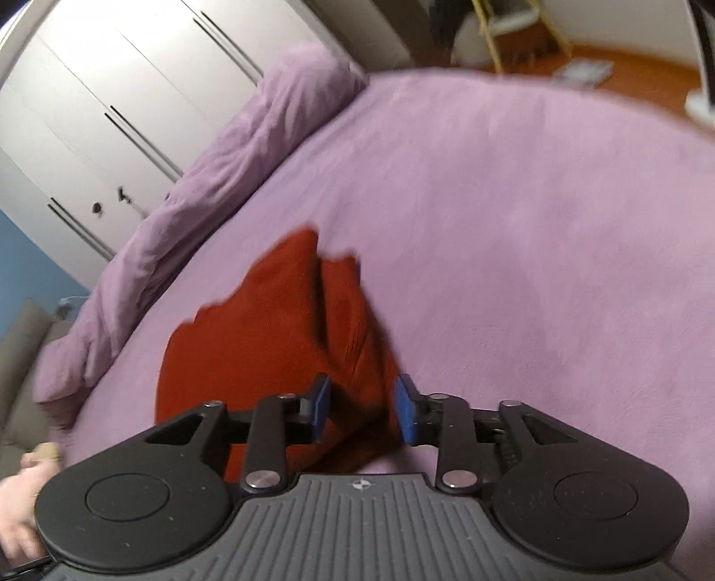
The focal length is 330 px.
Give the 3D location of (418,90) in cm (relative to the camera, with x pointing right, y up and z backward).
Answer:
(9.1, 34.6, -45.8)

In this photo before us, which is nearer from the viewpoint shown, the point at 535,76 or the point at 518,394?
the point at 518,394

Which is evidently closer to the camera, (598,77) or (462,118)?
(462,118)

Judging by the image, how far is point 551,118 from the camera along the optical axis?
231 mm

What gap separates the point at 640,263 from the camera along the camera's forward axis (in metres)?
0.12

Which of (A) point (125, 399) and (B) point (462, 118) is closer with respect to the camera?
(B) point (462, 118)

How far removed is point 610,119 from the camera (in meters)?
0.18

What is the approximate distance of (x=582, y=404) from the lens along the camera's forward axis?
112 millimetres

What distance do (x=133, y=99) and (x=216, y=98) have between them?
0.56m

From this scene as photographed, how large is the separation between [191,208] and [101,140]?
1654mm

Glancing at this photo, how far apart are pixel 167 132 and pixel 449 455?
221.5 centimetres

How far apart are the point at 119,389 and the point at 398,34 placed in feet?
12.18

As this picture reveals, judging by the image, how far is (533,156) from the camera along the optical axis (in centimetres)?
21.9

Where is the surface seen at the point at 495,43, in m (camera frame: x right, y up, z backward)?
(0.717, 1.397, -1.284)

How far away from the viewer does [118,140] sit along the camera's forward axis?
148.0 centimetres

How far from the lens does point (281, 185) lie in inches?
22.74

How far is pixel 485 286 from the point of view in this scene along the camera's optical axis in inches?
7.24

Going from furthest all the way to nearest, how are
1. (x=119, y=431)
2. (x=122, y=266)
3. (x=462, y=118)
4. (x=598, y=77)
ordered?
(x=598, y=77) > (x=122, y=266) > (x=119, y=431) > (x=462, y=118)

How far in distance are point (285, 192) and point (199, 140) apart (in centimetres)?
164.3

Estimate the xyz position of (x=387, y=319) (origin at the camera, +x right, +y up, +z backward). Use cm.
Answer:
(1.7, -1.1, -22.3)

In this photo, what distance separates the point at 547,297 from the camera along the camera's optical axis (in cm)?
15.3

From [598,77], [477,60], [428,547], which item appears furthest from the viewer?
[477,60]

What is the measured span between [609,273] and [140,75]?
2.30m
